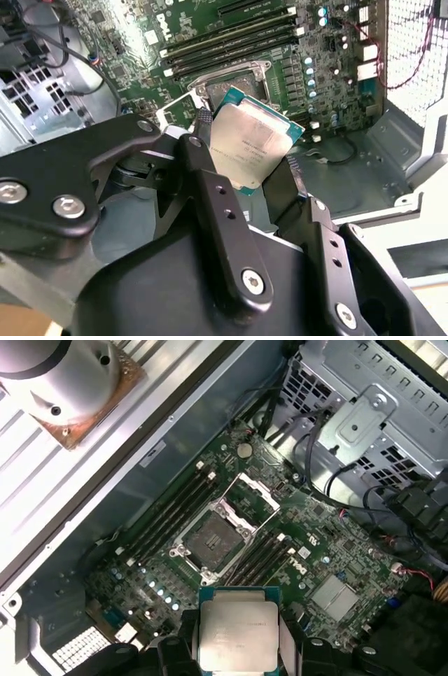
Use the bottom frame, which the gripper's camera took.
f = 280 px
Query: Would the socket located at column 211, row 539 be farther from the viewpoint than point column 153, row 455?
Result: yes
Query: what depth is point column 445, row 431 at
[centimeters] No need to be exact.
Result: 28 cm
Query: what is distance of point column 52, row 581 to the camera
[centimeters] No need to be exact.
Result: 27 cm
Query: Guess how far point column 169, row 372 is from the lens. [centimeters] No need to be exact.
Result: 40 cm
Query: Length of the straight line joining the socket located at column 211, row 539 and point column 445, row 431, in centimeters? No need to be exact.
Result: 28 cm
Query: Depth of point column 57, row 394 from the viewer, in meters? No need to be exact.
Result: 0.34 m
